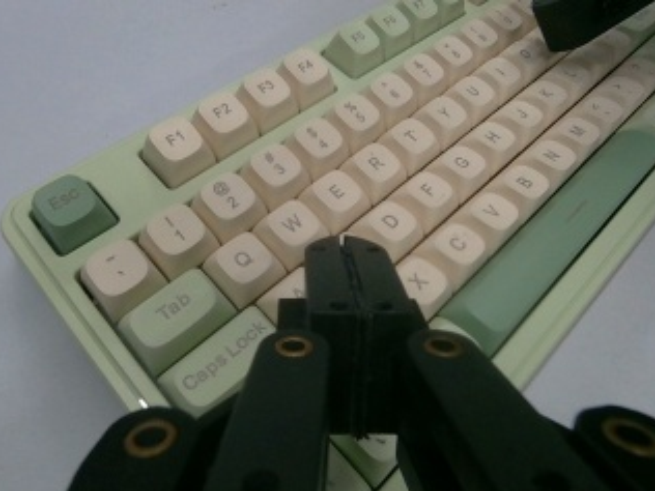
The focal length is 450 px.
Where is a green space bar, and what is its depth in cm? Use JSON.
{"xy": [488, 309], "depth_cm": 12.6}
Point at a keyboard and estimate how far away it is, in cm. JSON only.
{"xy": [432, 139], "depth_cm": 15.8}
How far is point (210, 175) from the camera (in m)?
0.147
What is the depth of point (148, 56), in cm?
22.4
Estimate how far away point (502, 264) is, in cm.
13.5
